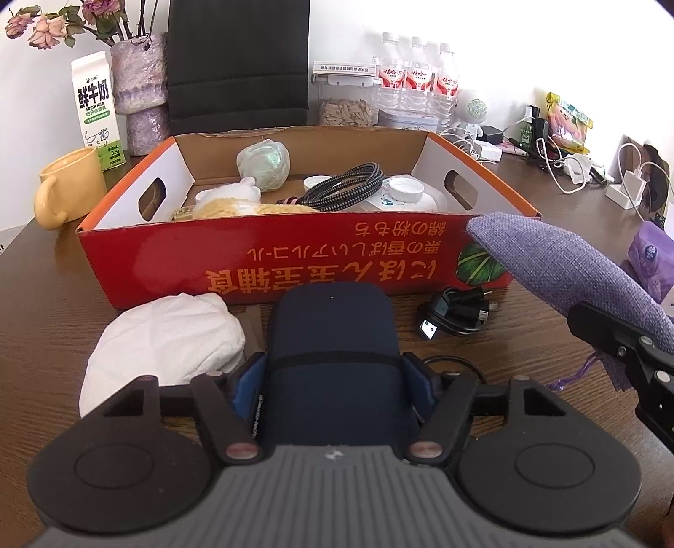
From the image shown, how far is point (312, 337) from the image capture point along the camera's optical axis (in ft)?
0.497

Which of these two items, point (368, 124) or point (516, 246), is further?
point (368, 124)

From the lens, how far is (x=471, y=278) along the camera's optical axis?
0.743 feet

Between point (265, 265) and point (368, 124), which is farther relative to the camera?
point (368, 124)

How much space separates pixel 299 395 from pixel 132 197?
8.68 inches

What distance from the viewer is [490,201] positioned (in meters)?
0.255

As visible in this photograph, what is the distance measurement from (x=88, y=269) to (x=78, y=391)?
143 mm

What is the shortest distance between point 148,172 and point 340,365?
0.854ft

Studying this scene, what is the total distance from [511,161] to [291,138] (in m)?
0.503

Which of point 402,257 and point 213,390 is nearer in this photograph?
point 213,390

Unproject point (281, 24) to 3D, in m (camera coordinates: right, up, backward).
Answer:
(-0.090, 0.428, -0.390)

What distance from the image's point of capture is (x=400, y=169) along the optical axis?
39.8cm

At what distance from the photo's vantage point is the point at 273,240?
0.587 feet

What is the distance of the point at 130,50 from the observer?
1.142 ft

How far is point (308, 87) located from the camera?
500mm

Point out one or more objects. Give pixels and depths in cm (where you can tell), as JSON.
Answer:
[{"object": "table", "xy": [63, 320]}, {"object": "green-white wrapped ball", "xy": [264, 162], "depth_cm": 31.4}, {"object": "crumpled white cloth", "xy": [168, 341], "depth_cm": 16.1}, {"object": "braided cord", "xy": [345, 190]}, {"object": "coiled black cable", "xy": [459, 316]}, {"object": "red cardboard box", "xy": [268, 261], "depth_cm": 18.9}]

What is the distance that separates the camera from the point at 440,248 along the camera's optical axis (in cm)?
20.2

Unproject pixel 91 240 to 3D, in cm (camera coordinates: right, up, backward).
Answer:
(-15.5, 2.6, -15.6)
